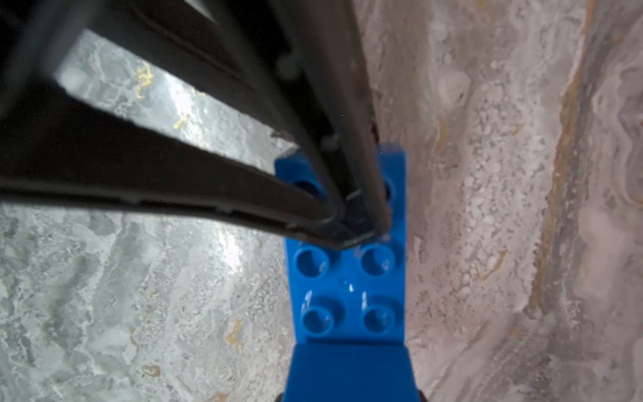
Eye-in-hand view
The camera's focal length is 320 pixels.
Which is the far one, the smaller blue lego brick at (351, 383) or the point at (148, 295)? Answer in JSON.
Answer:
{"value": "point at (148, 295)"}
Can you see whether the long blue lego brick at (347, 283) or the point at (263, 390) is farther from the camera? Answer in JSON.
Answer:
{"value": "point at (263, 390)"}
Range to the point at (449, 172) in m? Roughly is fine. Answer in JSON.
Answer:
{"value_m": 0.11}
If you stretched a string from the smaller blue lego brick at (351, 383) straight to the long blue lego brick at (347, 283), how long would it be in m? Roughly is fine. Answer in JSON.
Answer:
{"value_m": 0.02}
Figure out whether the point at (380, 94) or the point at (391, 319) is nearer the camera. Answer in JSON.
Answer:
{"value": "point at (391, 319)"}
